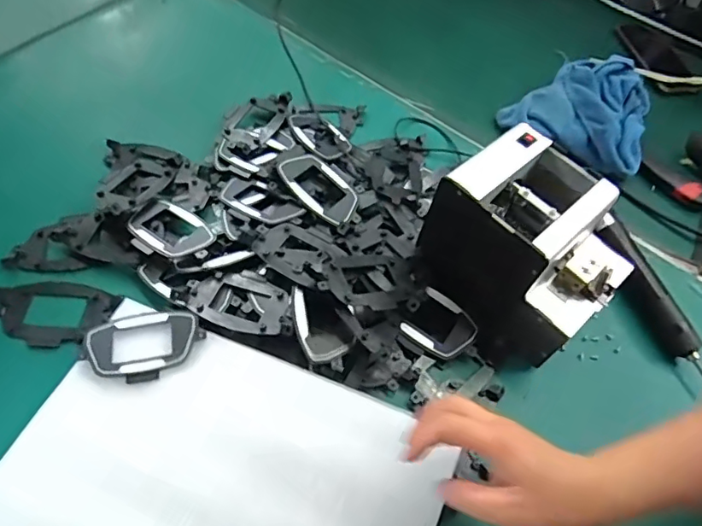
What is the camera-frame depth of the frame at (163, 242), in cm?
58.2
